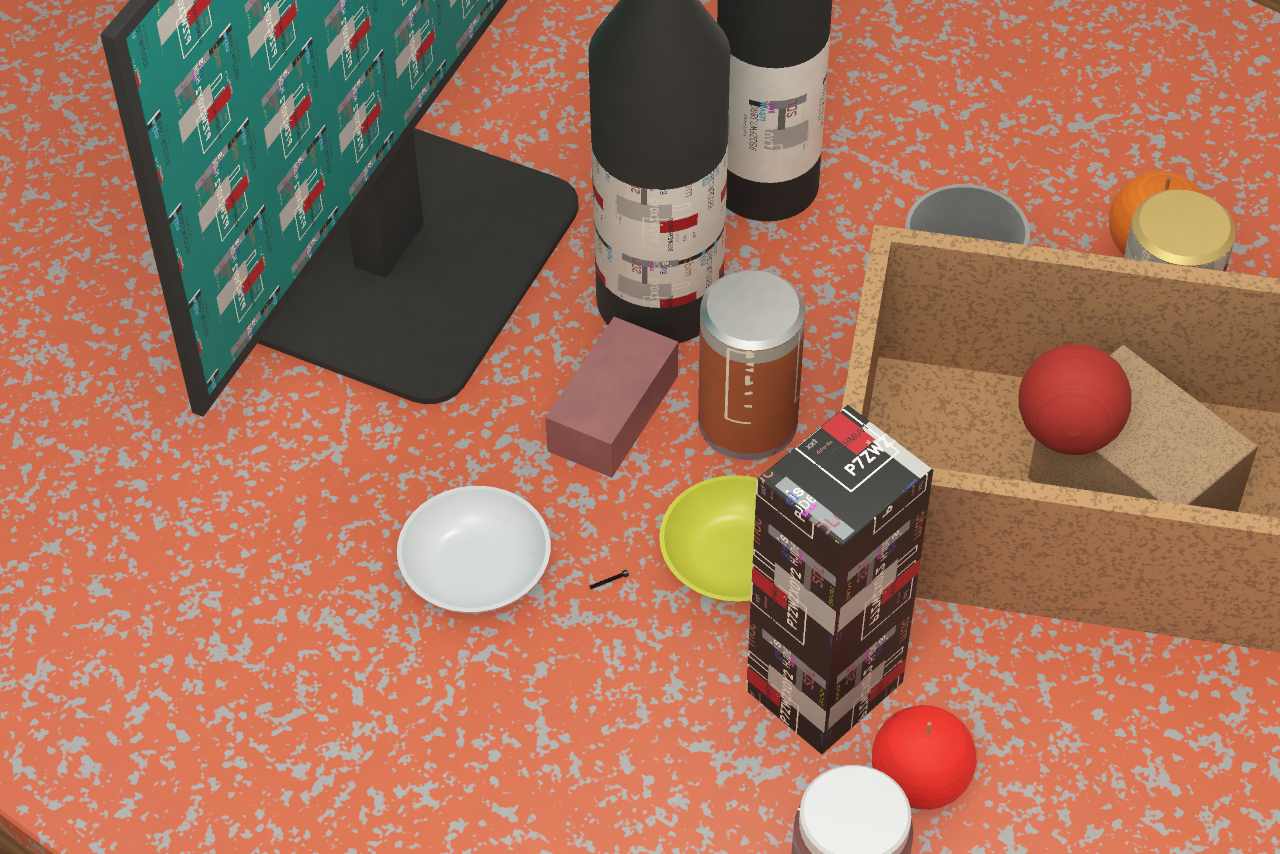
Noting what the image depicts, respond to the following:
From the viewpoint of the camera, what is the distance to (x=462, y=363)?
66.10 inches

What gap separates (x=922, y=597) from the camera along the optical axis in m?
1.572

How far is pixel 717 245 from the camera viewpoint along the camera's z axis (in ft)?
5.421

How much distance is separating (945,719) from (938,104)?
56.1 centimetres

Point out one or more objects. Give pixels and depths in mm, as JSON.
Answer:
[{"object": "box", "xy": [835, 576], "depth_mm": 1356}, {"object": "monitor", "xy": [306, 155], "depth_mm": 1517}]

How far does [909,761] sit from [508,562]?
0.300 m

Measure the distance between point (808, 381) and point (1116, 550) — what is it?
0.898ft

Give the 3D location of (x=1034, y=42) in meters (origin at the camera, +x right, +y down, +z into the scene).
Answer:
(0.297, -0.289, 1.878)

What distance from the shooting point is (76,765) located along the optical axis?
59.19 inches

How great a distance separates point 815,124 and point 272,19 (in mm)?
445

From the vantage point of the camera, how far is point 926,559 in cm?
153.9

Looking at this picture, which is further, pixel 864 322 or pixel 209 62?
pixel 864 322

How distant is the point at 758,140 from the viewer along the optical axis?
1706 mm

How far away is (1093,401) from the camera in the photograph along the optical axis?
1.494 m

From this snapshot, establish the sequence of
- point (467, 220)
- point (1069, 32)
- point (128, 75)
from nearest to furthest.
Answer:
1. point (128, 75)
2. point (467, 220)
3. point (1069, 32)

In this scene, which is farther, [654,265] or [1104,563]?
[654,265]

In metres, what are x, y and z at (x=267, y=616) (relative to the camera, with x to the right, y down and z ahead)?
(-0.234, 0.119, 1.568)

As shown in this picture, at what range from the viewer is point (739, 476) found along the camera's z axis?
5.264ft
